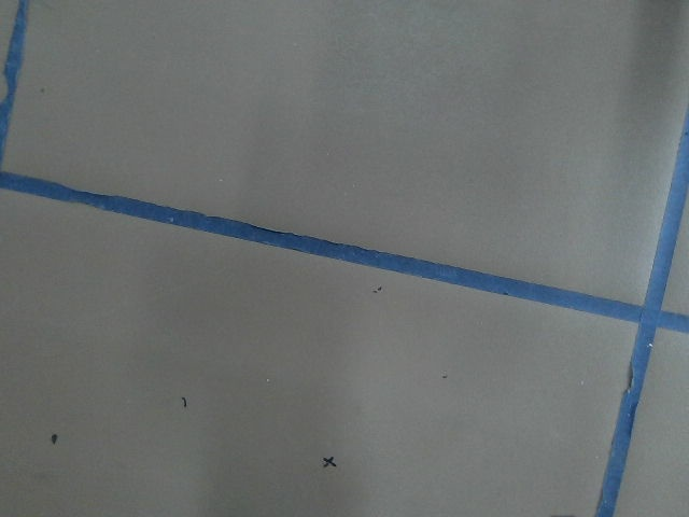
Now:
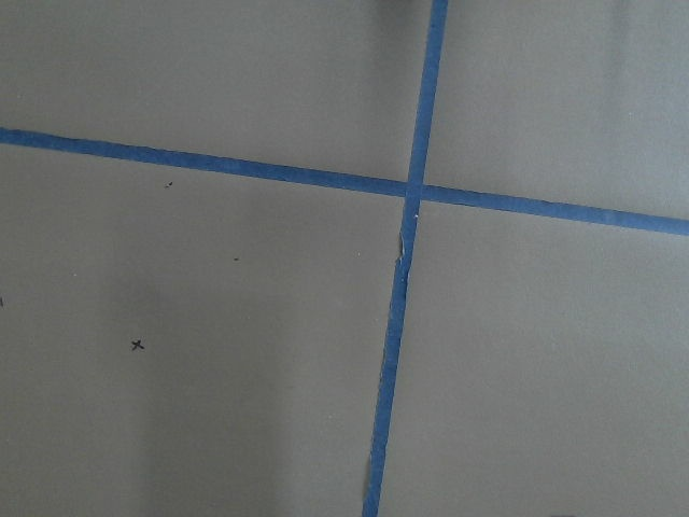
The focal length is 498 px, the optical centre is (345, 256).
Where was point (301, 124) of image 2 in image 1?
[530, 233]
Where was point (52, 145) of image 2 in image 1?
[253, 237]
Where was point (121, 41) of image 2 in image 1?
[337, 127]
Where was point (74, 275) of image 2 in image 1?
[267, 380]
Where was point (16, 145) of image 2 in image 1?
[215, 234]
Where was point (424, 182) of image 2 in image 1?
[663, 308]
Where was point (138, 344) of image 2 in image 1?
[330, 461]
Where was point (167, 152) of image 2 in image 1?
[378, 253]
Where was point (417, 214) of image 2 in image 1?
[651, 343]
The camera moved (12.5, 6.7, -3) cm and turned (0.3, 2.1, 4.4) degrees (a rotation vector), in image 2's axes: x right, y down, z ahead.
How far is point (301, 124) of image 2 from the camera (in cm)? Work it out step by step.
Same point in image 1: (530, 233)
Lens distortion: small
With the camera's turn undone = (530, 233) rotated by (-0.3, -2.1, -4.4) degrees = (507, 223)
Shift in x = 507 − 301 = 206 px
Pixels from centre = 507 − 345 = 162 px
Depth = (focal length × move right − pixels from centre × move ahead) / shift = (498 × 12.5 − 162 × (-3)) / 206 = (6225 − (-486)) / 206 = 6711 / 206 = 32.6 cm
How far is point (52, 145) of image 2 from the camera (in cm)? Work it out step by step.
Same point in image 1: (253, 237)
Lens distortion: small
With the camera's turn undone = (253, 237) rotated by (-0.3, -2.1, -4.4) degrees = (233, 247)
Shift in x = 233 − 52 = 181 px
Pixels from centre = 233 − 345 = -112 px
Depth = (focal length × move right − pixels from centre × move ahead) / shift = (498 × 12.5 − (-112) × (-3)) / 181 = (6225 − 336) / 181 = 5889 / 181 = 32.5 cm
